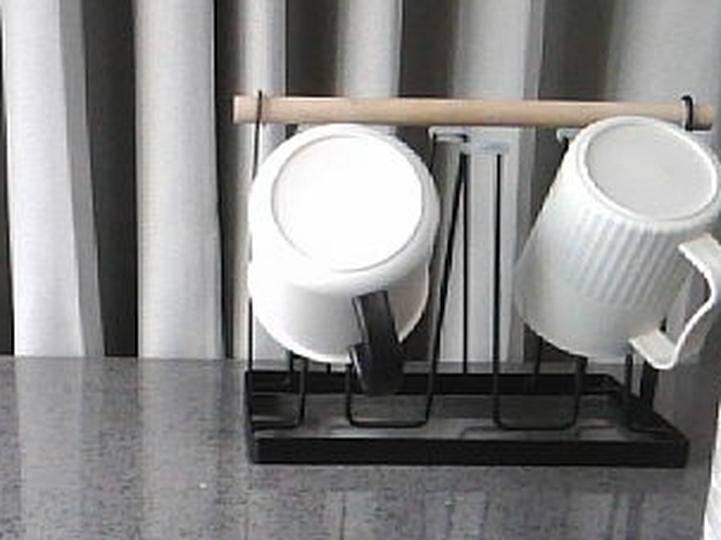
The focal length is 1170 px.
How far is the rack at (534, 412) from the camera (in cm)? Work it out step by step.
Real size: about 18.5 cm
Edge pixels: (471, 461), (473, 100)
Size in the image = sqrt((473 - 471)^2 + (461 - 100)^2) = 361 px
Depth = focal length * real size / size in the image = 1170 * 18.5 / 361 = 60.0 cm
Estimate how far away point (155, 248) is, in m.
0.777
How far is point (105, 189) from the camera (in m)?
0.782
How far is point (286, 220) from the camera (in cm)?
53.0
